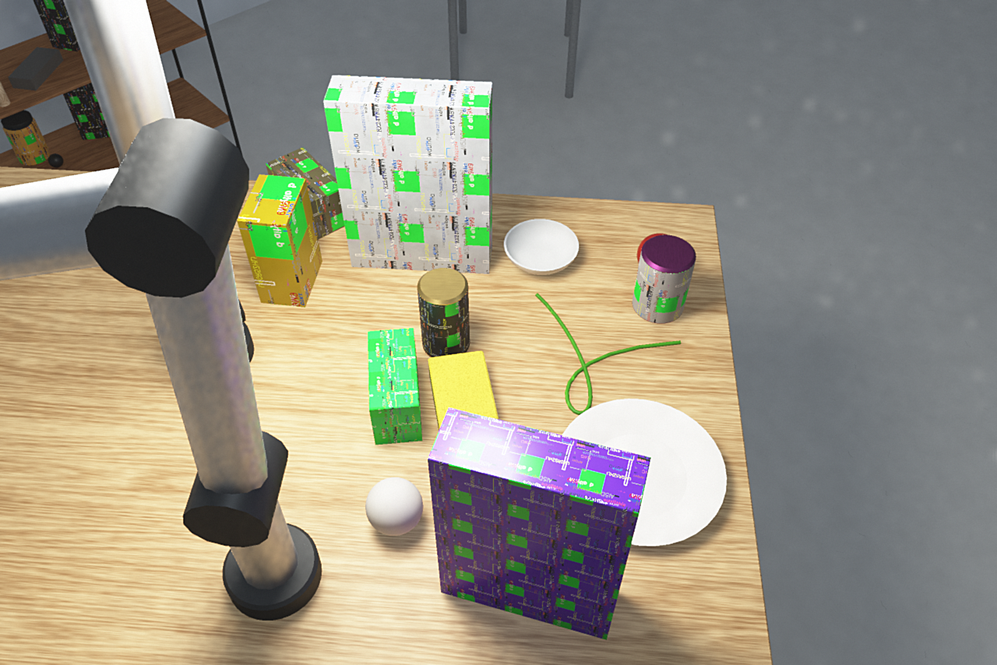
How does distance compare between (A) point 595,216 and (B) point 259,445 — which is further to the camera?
(A) point 595,216

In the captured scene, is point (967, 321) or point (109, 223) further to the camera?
point (967, 321)

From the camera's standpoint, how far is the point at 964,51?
313.1 centimetres

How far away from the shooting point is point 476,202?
1.207 m

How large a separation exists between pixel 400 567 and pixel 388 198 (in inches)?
19.69

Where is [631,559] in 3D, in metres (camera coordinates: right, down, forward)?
(0.153, 0.262, 1.014)

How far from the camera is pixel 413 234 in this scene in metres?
1.261

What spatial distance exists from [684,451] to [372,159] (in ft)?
1.815

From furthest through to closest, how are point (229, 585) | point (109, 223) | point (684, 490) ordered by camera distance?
point (684, 490)
point (229, 585)
point (109, 223)

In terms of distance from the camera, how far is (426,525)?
104.1 centimetres

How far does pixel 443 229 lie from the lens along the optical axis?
1249 millimetres

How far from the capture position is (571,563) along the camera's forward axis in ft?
2.769

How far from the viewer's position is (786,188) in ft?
8.634

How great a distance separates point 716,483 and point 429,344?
411 millimetres

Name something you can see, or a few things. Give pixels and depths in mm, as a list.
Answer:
- can (663,278): 1178 mm

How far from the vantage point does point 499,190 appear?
261.8 centimetres

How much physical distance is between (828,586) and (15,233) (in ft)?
5.554

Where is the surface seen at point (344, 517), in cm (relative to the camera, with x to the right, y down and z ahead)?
(-18.3, 22.0, 104.7)
